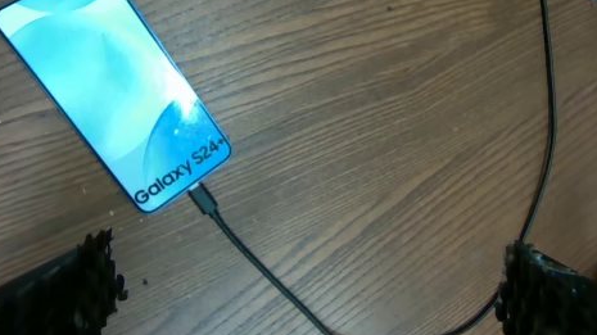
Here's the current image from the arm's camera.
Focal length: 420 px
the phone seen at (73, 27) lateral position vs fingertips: Left: 152 mm
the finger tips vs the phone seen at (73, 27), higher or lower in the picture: Lower
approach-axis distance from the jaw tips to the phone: 191 mm
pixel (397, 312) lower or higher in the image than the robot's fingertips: Lower
